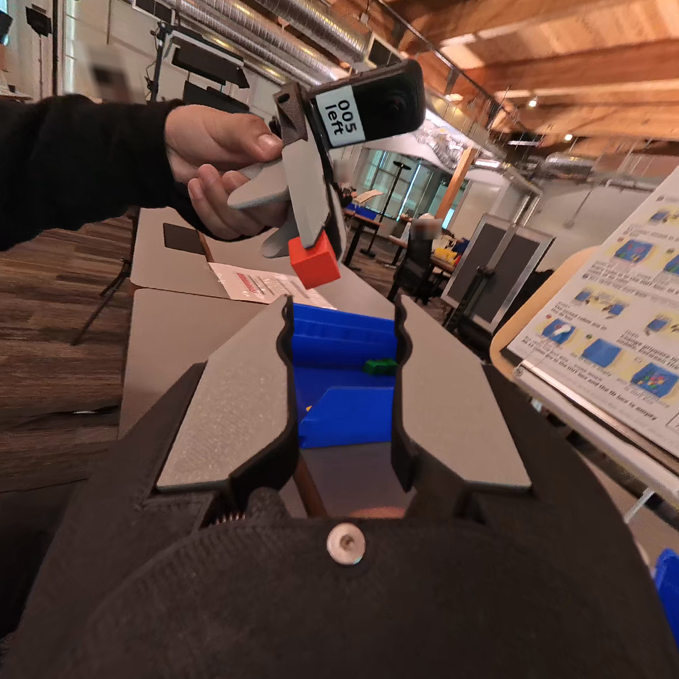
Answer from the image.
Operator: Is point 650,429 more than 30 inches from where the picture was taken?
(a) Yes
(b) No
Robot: b
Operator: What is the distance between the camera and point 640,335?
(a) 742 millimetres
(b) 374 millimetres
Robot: b
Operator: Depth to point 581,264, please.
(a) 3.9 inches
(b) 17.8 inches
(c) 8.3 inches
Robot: b
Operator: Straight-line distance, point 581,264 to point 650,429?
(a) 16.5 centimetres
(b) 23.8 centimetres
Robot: b
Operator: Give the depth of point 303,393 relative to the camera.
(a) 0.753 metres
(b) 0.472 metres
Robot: b
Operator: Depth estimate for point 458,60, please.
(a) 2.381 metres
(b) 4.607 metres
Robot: b
